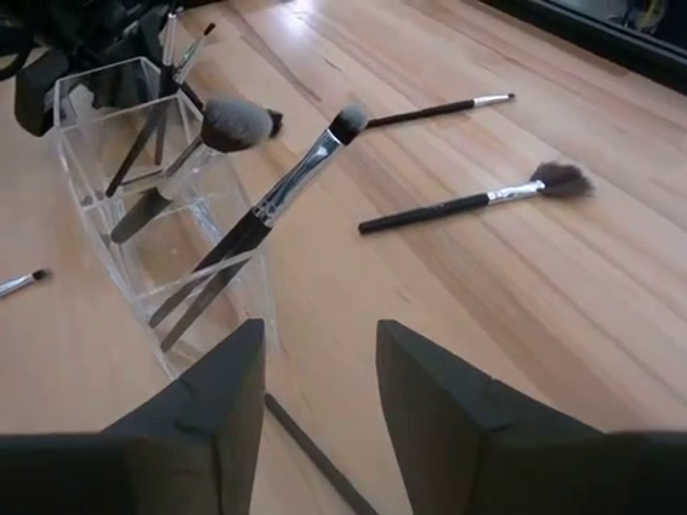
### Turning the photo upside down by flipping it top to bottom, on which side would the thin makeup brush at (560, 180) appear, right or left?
Right.

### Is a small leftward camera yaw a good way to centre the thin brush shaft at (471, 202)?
No.

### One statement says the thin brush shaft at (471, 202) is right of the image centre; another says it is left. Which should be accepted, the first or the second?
The first.

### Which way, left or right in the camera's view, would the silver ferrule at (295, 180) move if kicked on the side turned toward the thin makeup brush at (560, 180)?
Left.

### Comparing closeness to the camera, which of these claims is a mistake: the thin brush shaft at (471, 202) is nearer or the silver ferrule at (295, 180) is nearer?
The thin brush shaft is nearer.

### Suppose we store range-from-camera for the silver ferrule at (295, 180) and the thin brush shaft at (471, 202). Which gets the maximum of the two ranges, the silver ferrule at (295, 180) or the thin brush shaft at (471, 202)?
The thin brush shaft.

